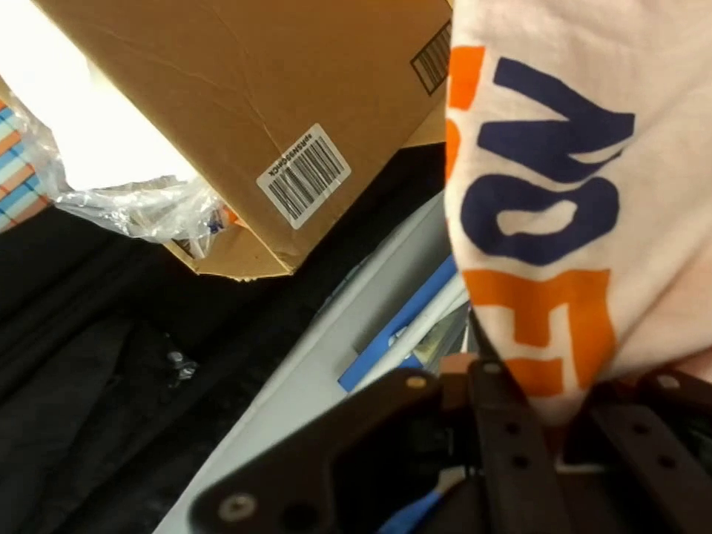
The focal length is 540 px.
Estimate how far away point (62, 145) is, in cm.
52.0
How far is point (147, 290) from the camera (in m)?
0.780
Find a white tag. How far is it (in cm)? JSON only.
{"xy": [308, 173], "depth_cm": 44.8}
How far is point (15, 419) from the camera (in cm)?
65.1
